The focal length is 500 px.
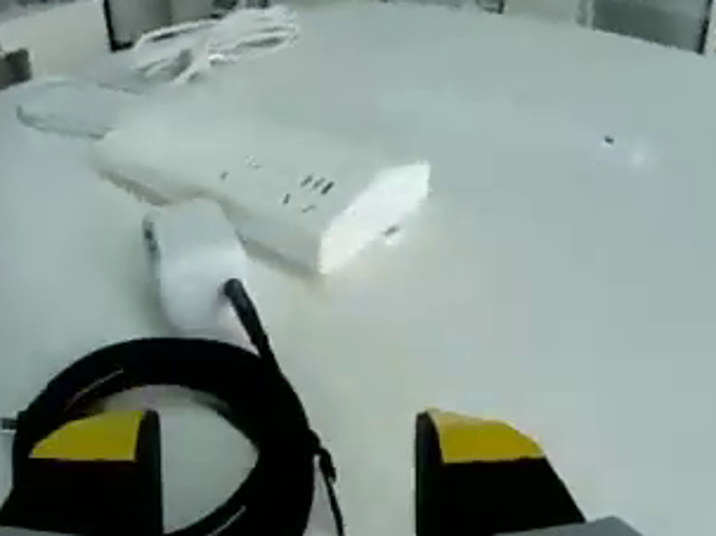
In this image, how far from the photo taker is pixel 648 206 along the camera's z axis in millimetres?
276

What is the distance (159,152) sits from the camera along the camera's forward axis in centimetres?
28.1

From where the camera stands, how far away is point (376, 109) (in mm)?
397

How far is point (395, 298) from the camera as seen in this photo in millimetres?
215

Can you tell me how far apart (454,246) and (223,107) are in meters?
0.270

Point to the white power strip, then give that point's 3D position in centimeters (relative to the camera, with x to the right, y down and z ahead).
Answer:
(265, 173), at (-4.6, -4.8, 24.6)

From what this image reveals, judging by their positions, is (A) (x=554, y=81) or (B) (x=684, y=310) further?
(A) (x=554, y=81)

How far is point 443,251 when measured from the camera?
0.242 meters

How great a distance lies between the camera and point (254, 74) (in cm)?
49.4

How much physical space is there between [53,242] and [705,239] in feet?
1.254

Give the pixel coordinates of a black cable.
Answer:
(176,452)

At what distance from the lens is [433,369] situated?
18.2 cm

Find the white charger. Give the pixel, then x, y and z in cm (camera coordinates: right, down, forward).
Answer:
(194, 279), at (-6.0, 0.5, 17.9)

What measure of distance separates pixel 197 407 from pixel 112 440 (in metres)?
0.077

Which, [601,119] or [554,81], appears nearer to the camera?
[601,119]

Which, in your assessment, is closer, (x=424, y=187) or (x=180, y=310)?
(x=180, y=310)

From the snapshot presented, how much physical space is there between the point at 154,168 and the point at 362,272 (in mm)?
143

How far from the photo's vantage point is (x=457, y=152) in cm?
33.0

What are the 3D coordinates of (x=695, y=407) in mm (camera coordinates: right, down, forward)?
(134, 59, 159)

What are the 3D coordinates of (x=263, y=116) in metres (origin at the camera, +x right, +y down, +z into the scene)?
(-0.076, -0.124, 0.391)
